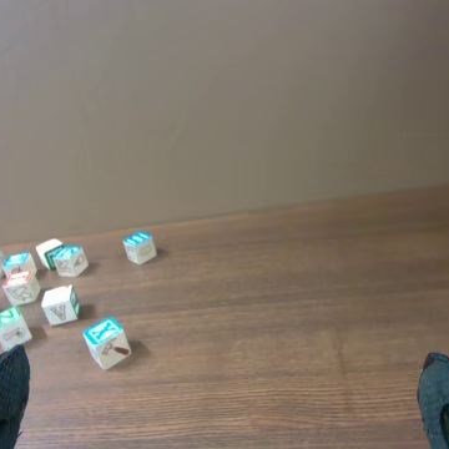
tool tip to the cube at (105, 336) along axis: 21 centimetres.
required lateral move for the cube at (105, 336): Left.
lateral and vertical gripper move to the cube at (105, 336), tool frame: 11 centimetres to the left and 17 centimetres down.
